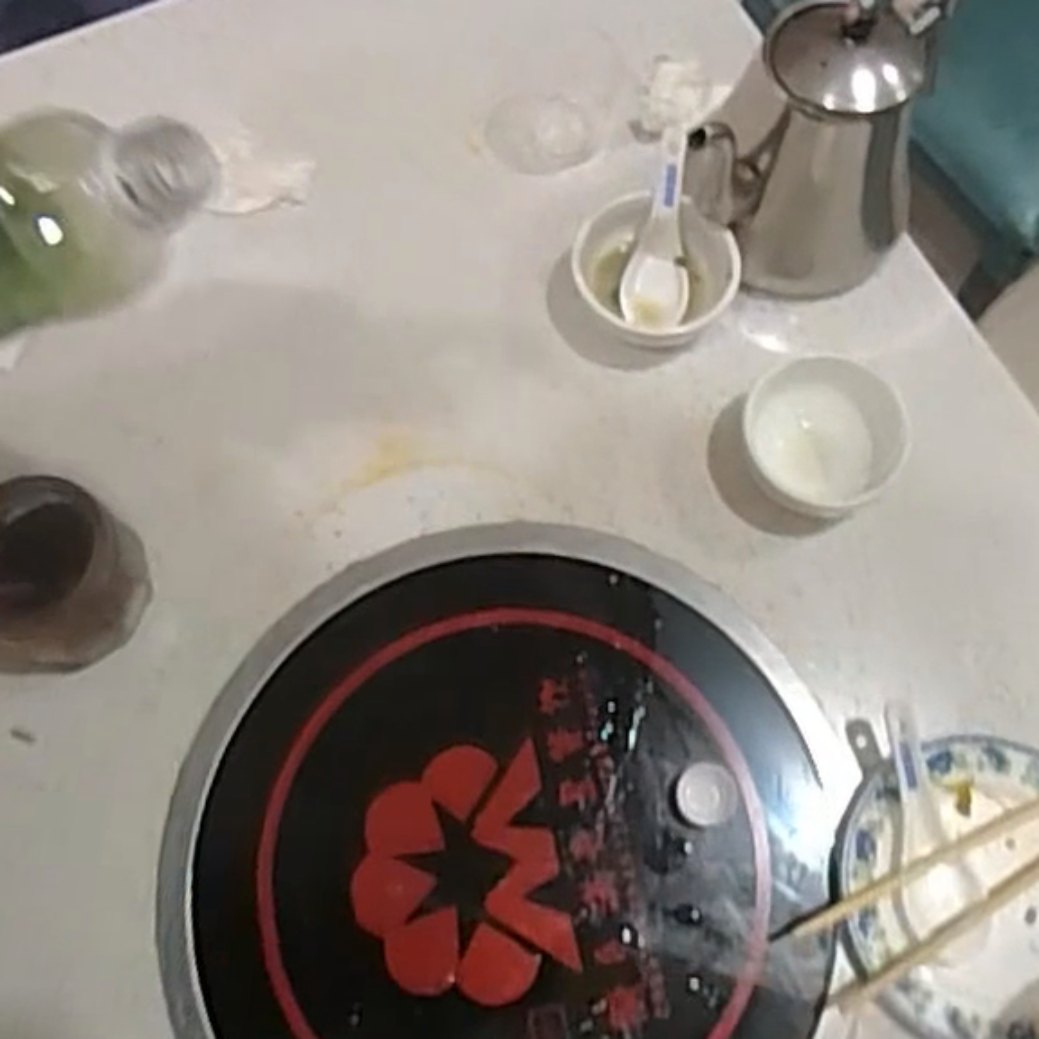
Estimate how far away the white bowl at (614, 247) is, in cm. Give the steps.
Opposite edges: (569, 270), (741, 270)
True size ~ 10.8 cm
Size in the image = 741 - 569 = 172 px
Focal length ~ 1160 px
Distance = focal length * true size / size in the image = 1160 * 10.8 / 172 = 72.8 cm
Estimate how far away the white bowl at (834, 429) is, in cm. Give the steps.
Opposite edges: (741, 439), (909, 439)
True size ~ 10.0 cm
Size in the image = 909 - 741 = 168 px
Distance = focal length * true size / size in the image = 1160 * 10.0 / 168 = 69.0 cm
